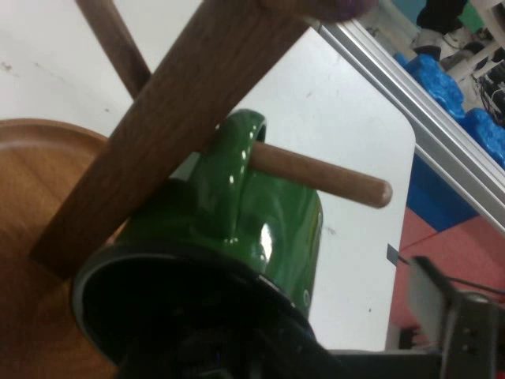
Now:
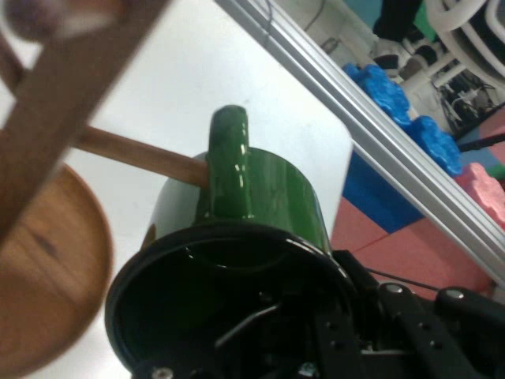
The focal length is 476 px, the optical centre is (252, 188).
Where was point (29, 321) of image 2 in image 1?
hidden
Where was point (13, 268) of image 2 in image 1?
hidden
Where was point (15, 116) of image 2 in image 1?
[138, 120]
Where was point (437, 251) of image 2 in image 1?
[489, 251]
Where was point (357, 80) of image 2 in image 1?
[411, 72]
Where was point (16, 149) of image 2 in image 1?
[132, 156]
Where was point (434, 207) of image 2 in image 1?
[491, 205]
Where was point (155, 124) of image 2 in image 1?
hidden
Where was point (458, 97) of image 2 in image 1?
[498, 88]
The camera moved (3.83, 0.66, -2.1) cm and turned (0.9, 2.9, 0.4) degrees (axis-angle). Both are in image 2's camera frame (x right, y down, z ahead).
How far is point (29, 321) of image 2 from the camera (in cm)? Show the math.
Match in image 1: hidden, so can't triangulate
Depth ≈ 25.6 cm
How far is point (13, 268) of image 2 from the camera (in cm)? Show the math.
Match in image 1: hidden, so can't triangulate
Depth ≈ 26.5 cm
